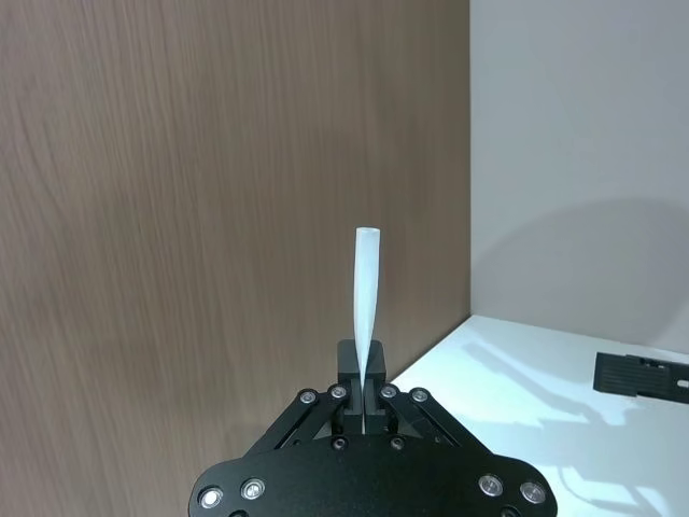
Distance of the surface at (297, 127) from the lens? Roughly 42.3 cm.
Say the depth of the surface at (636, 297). 65.2 cm, roughly.
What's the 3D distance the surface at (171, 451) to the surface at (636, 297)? Around 67.9 cm.
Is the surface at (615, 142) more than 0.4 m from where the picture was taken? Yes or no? yes
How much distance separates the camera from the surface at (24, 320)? Roughly 26.5 cm from the viewpoint.
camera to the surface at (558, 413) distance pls Maybe 52.5 cm.
